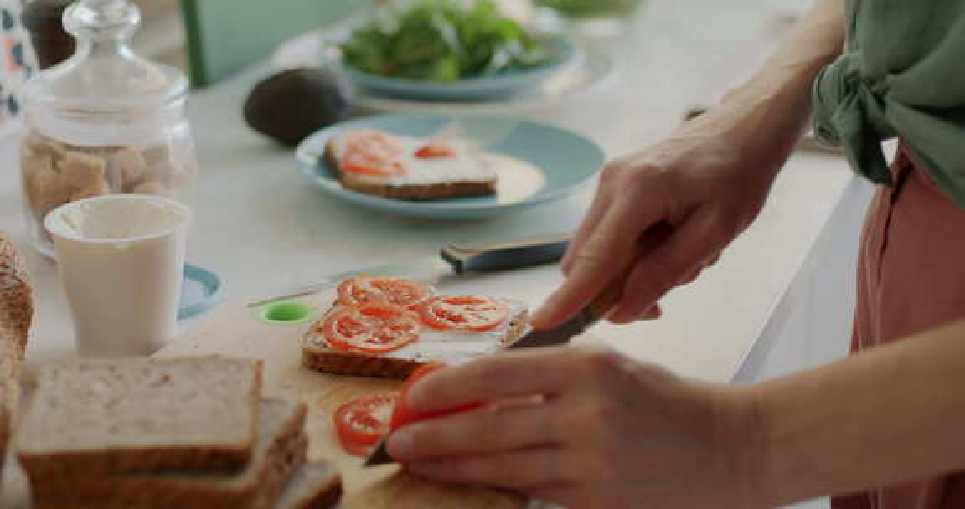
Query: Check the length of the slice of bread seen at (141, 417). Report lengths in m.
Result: 0.11m
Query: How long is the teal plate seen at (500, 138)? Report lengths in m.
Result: 0.22m
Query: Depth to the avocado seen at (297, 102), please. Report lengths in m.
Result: 1.28m
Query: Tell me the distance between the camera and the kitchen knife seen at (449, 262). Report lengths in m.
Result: 1.07m
